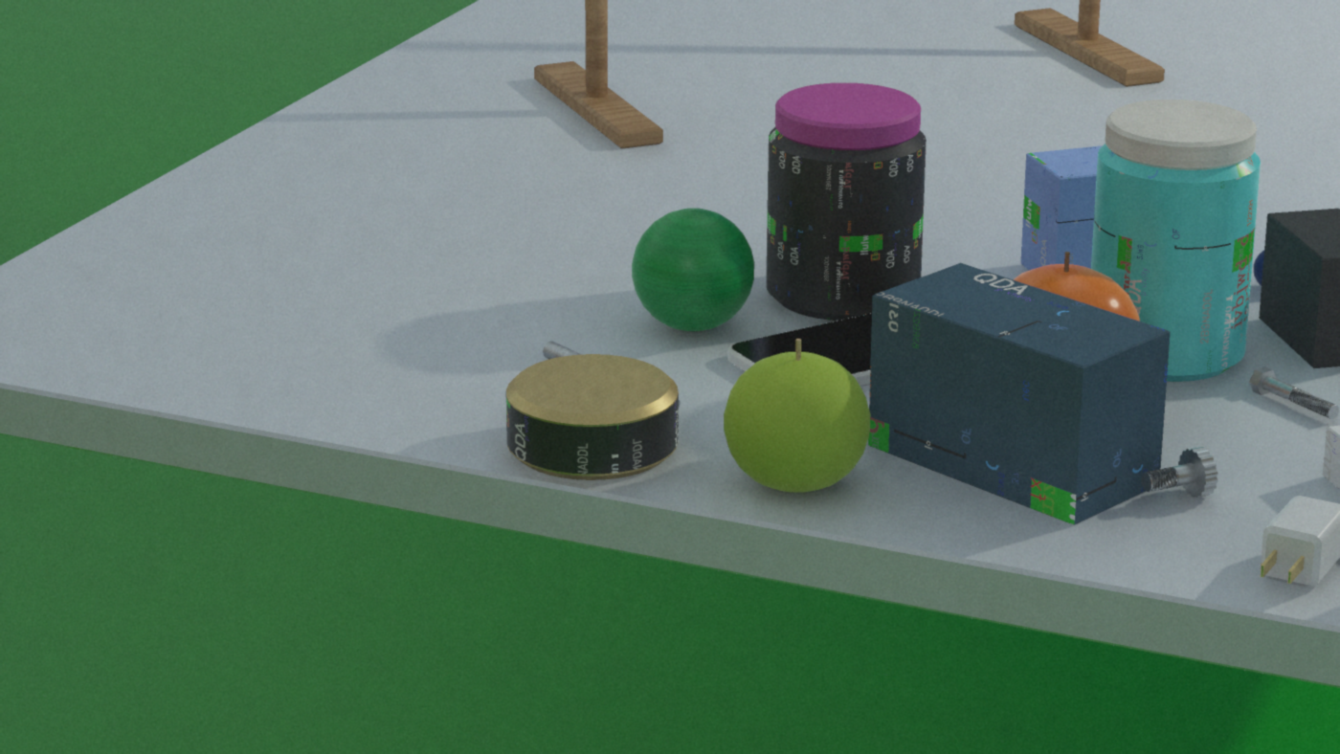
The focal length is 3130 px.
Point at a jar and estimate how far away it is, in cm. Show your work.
Pixel: (843, 197)
Opposite edges: (840, 319), (849, 82)
Size in pixels = √((849 − 840)² + (319 − 82)²) = 237 px
Actual size ≈ 13.3 cm
Depth = focal length × actual size / size in pixels = 3130 × 13.3 / 237 = 175.6 cm
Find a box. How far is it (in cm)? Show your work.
Pixel: (1304, 283)
Opposite edges: (1299, 210), (1299, 354)
Size in pixels = 354 − 210 = 144 px
Actual size ≈ 8.0 cm
Depth = focal length × actual size / size in pixels = 3130 × 8.0 / 144 = 173.9 cm
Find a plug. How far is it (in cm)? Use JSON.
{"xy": [1302, 542], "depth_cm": 140.4}
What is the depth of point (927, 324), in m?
1.506
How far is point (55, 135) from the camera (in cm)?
397.7
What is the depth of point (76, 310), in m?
1.726
